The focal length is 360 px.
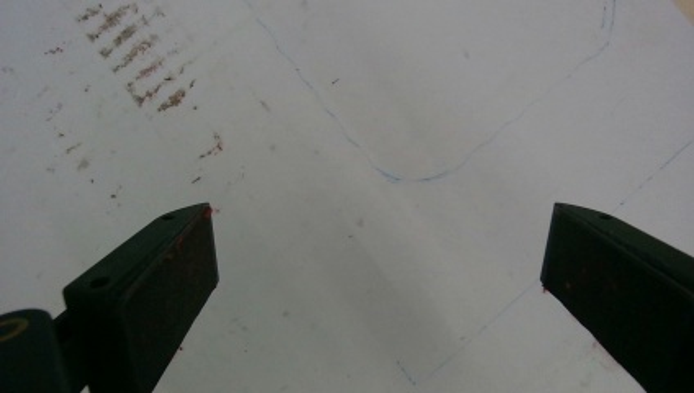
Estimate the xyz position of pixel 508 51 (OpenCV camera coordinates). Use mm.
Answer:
(89, -80, 195)

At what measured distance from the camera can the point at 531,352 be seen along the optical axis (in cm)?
17.9

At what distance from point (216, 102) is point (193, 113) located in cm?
1.4

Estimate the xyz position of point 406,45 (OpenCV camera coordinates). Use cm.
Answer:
(3.2, -8.1, 19.1)

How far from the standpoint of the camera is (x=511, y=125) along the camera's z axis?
191mm

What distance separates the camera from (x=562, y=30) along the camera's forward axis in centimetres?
19.8

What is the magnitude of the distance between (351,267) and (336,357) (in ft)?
0.147

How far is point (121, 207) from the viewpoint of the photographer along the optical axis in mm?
185

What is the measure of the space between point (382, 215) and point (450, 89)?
77mm

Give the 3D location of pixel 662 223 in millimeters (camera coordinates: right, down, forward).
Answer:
(168, 15, 188)

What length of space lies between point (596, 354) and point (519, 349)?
39 millimetres

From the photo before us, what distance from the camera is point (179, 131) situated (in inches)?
7.35

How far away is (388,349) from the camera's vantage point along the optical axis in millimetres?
176

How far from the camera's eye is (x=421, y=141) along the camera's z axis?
0.186 meters

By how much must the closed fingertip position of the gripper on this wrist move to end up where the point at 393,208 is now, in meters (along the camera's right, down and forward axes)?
(0.015, 0.000, 0.070)

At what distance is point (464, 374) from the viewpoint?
0.177 metres

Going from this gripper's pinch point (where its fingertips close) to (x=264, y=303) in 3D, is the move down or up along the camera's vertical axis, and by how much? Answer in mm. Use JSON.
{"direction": "down", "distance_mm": 48}

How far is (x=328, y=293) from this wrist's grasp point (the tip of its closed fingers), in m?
0.081

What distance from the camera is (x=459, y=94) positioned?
19.0cm

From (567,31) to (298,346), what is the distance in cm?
22.4

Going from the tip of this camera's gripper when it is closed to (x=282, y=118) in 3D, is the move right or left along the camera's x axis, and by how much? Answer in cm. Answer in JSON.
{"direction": "left", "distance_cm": 4.2}

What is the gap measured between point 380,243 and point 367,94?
0.078m
